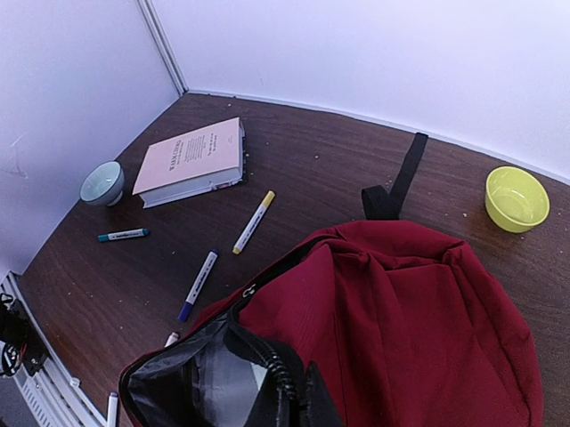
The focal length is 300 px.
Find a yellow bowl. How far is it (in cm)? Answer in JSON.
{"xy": [517, 197], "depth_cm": 40.1}
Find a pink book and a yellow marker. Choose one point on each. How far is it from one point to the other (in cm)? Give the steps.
Pink book: at (191, 160), depth ≈ 54.1 cm
Yellow marker: at (254, 221), depth ≈ 47.6 cm
Offset in the image plane ≈ 16.9 cm
Depth offset = 54.1 − 47.6 = 6.5 cm
Total distance = √(offset in the image plane² + depth offset²) = √(16.9² + 6.5²) = 18.1 cm
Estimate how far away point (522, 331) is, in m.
0.252
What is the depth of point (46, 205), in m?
0.585
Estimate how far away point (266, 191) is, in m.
0.520
